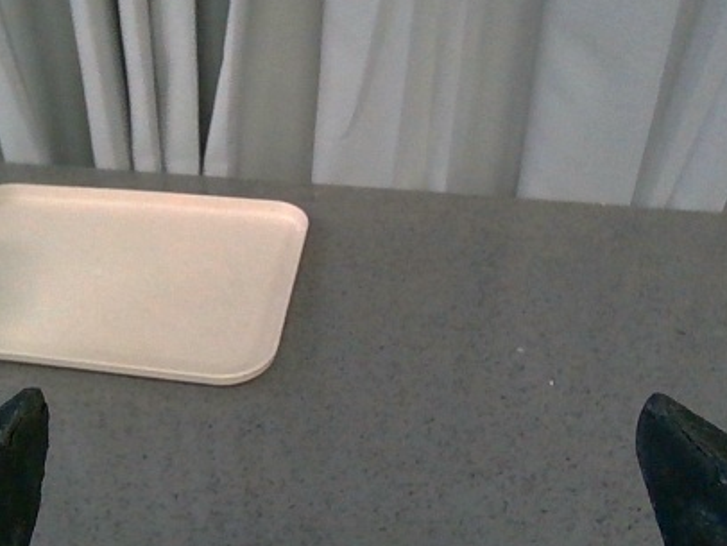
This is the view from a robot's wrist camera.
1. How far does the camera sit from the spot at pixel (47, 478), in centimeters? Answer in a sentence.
From the lens, the spot at pixel (47, 478) is about 37.7 centimeters away.
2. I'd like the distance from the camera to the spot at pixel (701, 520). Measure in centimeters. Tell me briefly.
The depth of the spot at pixel (701, 520) is 9.1 centimeters.
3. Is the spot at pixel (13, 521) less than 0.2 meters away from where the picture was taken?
Yes.
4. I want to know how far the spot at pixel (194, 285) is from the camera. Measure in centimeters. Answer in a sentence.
The spot at pixel (194, 285) is at a depth of 53.4 centimeters.
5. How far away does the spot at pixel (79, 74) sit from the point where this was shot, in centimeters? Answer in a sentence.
The spot at pixel (79, 74) is at a depth of 64.2 centimeters.
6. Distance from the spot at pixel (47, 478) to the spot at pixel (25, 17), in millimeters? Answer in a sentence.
The Euclidean distance from the spot at pixel (25, 17) to the spot at pixel (47, 478) measures 440 millimeters.
